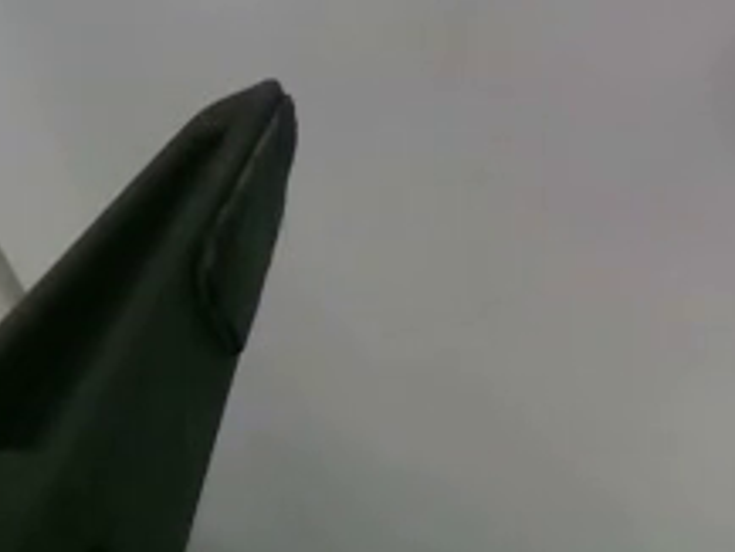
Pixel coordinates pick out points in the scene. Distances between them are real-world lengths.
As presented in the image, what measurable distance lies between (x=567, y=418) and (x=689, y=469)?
47 mm

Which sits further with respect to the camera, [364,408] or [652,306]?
[364,408]

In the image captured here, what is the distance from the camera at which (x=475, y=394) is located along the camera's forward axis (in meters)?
0.413

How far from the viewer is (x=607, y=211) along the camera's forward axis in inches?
12.69

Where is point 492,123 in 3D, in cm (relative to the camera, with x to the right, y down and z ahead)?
(3.6, -4.3, 31.8)

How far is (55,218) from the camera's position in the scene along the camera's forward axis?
17.68 inches

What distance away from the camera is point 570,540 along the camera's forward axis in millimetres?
450

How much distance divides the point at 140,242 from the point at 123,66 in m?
0.281

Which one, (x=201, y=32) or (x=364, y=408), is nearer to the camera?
(x=201, y=32)

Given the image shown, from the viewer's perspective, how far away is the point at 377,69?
0.323 meters

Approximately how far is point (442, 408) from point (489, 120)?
144 millimetres

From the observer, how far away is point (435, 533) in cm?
49.0

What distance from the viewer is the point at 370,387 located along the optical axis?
0.439m

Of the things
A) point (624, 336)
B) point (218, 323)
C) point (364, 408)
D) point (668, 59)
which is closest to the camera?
point (218, 323)

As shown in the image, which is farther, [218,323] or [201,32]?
[201,32]

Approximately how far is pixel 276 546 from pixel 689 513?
223 mm

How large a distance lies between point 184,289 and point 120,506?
0.019 m

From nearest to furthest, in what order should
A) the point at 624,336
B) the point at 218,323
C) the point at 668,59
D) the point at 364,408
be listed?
the point at 218,323 → the point at 668,59 → the point at 624,336 → the point at 364,408

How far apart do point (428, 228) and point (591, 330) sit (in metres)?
0.062

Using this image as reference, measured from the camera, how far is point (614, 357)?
0.365 metres

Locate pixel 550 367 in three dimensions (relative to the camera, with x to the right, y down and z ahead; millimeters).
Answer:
(63, 32, 384)

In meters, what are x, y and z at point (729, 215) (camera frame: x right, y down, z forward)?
(0.101, -0.016, 0.302)

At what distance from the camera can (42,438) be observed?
8.7 centimetres
